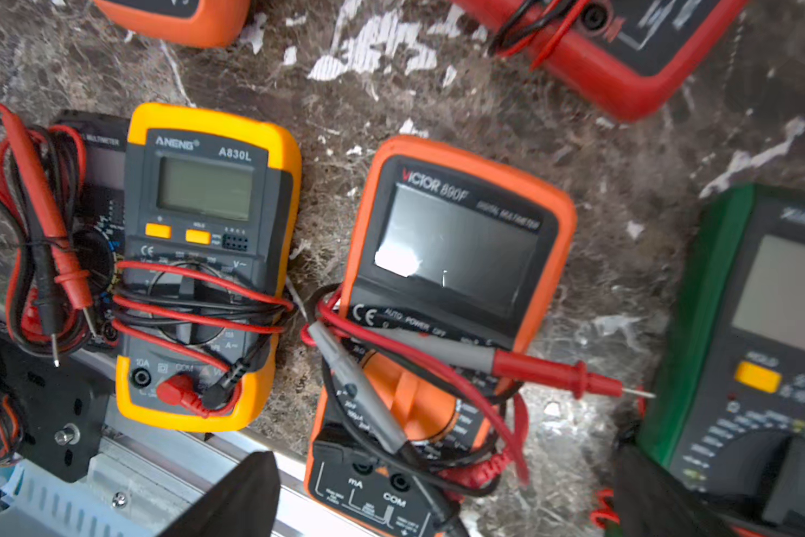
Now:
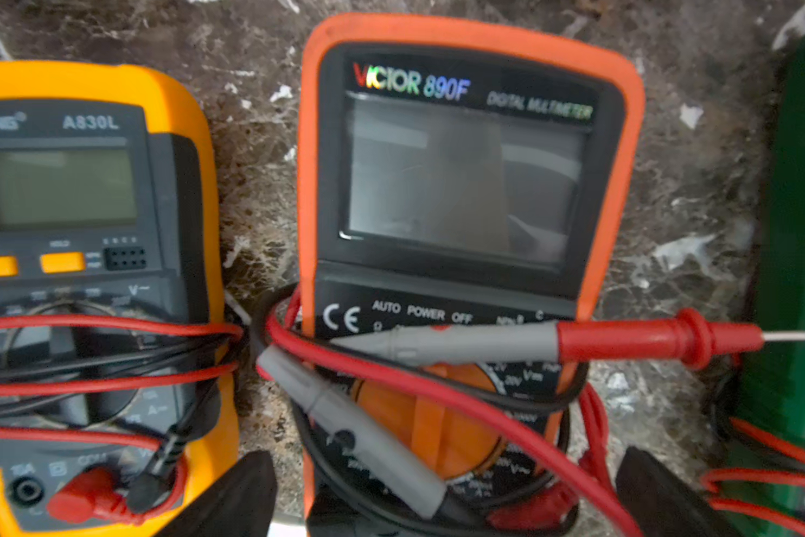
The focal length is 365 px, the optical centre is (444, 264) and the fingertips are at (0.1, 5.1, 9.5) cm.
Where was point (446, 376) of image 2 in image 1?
[425, 362]
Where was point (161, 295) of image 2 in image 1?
[252, 271]
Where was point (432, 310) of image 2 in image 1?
[421, 323]
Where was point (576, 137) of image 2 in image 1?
[527, 238]
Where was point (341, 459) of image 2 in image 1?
[344, 406]
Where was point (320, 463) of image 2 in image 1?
[333, 402]
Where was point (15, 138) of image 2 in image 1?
[189, 155]
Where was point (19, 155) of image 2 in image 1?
[187, 164]
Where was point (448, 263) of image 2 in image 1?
[437, 295]
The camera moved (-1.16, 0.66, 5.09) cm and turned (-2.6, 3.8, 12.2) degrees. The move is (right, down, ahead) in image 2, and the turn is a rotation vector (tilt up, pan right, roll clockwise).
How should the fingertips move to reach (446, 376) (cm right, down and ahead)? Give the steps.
Match in image 1: (425, 362)
Lens distortion: small, but non-square pixels can throw off triangulation
Depth by eye ≈ 9.1 cm
Right of the camera ≈ 0.1 cm
Down from the camera ≈ 2.6 cm
From the fingertips = (right, down, depth) − fingertips = (0.1, 2.6, 9.1) − (0.1, 5.1, 9.5) = (0.0, -2.5, -0.4) cm
Would the fingertips close on that exact spot? no
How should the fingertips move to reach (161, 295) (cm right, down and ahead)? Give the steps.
Match in image 1: (252, 271)
Lens distortion: small
Corrected for the turn = (252, 271) rotated by (2.6, -3.8, -12.2) degrees = (225, 299)
Shift in x = 225 − 161 = 64 px
Pixels from centre = 225 − 444 = -219 px
Depth = (focal length × move right − pixels from centre × move ahead) / shift = (365 × (-1.16) − (-219) × 5.09) / 64 = (-423.4 − (-1114.71)) / 64 = 691.31 / 64 = 10.8 cm
Right of the camera = (x − centre x) × depth / focal length = (161 − 444) × 10.8 / 365 = -8.4 cm
Down from the camera = (y − centre y) × depth / focal length = (295 − 264) × 10.8 / 365 = 0.9 cm
From the fingertips = (right, down, depth) − fingertips = (-8.4, 0.9, 10.8) − (0.1, 5.1, 9.5) = (-8.5, -4.2, 1.3) cm
Would the fingertips close on that exact spot? no
